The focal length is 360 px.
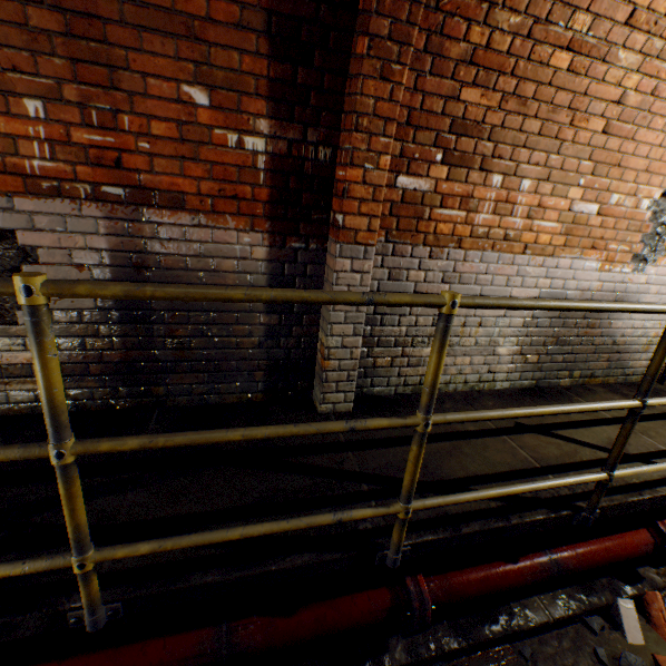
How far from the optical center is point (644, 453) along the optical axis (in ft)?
8.66

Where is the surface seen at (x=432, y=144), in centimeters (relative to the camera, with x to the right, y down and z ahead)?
(67, -126, 240)

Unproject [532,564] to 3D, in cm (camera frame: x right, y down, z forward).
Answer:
(126, 145, 219)

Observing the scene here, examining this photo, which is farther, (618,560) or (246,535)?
(618,560)

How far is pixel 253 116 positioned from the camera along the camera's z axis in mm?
2077

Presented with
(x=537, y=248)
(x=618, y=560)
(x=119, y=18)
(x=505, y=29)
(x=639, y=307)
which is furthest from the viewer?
(x=537, y=248)

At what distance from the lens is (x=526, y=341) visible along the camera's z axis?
3.32 m

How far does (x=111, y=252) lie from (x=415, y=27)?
2087mm

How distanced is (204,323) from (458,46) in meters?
2.33

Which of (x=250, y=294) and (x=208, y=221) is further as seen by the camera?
(x=208, y=221)

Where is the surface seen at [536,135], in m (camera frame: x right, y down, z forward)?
(1.45, -1.41, 2.54)

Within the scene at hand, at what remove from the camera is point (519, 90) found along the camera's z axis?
2346 millimetres

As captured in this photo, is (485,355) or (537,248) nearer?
(537,248)

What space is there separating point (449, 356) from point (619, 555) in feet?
5.83

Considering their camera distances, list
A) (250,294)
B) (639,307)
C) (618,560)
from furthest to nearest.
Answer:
(618,560)
(639,307)
(250,294)

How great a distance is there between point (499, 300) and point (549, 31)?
2.01 metres

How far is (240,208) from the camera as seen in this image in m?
2.27

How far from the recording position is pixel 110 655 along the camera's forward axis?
1.56 meters

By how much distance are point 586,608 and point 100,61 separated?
14.3 ft

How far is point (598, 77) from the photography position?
240cm

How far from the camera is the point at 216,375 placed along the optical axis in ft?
8.65

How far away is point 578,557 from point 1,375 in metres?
3.87

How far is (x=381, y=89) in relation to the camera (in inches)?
77.7
